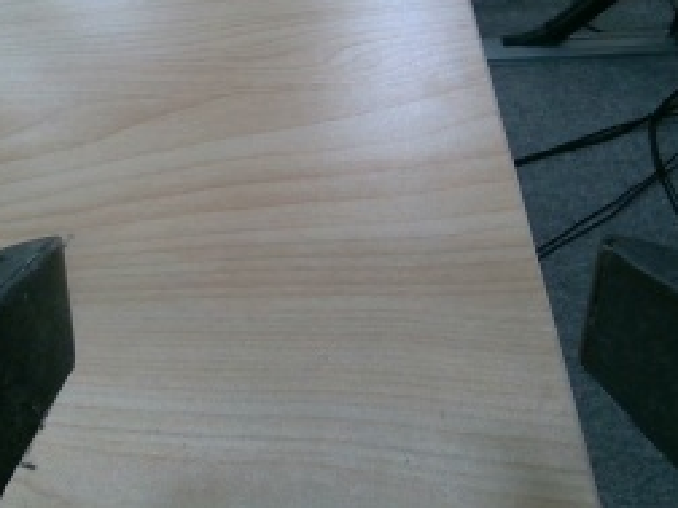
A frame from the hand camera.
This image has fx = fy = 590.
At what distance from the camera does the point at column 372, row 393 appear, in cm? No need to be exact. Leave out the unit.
13
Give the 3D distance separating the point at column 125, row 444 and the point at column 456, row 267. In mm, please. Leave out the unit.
89
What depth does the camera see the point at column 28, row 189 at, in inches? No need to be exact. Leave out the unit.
7
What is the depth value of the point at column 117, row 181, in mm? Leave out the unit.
175
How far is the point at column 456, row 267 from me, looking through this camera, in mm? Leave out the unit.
151
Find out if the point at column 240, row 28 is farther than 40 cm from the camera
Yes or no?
No
